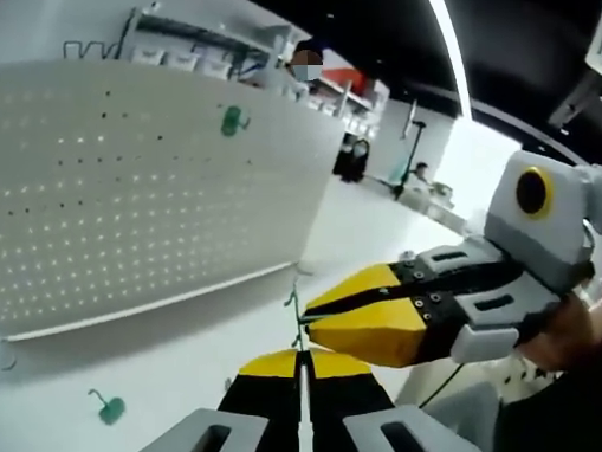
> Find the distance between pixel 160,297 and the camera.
374 mm
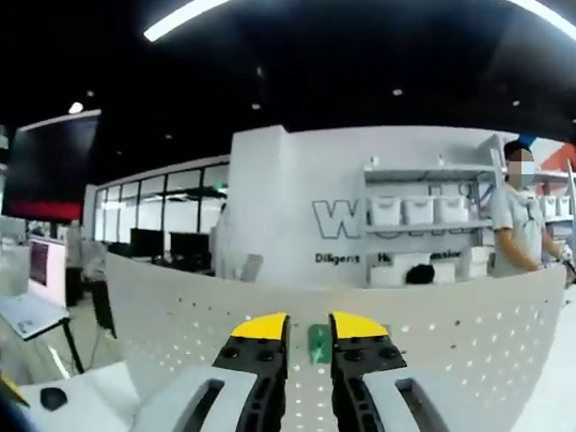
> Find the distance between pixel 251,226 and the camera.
2740 mm
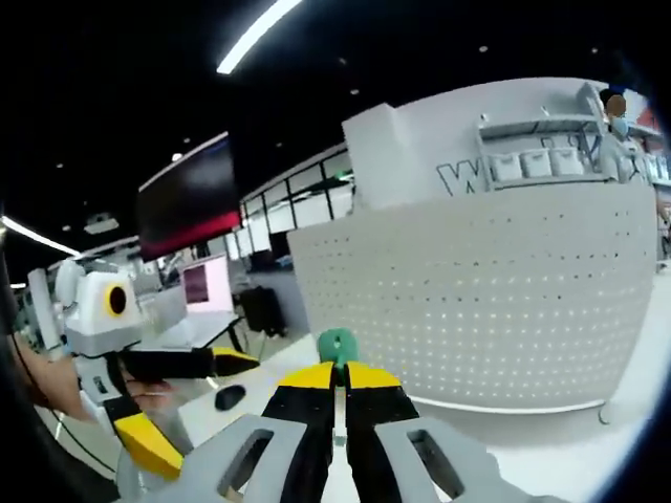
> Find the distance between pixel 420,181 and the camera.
2553 mm
